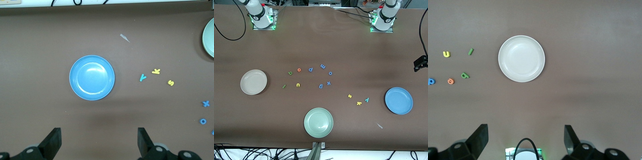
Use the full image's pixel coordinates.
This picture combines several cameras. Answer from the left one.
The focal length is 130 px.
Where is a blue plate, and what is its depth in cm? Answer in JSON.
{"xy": [92, 77], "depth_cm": 58.1}
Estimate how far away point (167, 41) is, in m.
0.567
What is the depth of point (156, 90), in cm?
57.9
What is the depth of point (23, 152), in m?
0.102
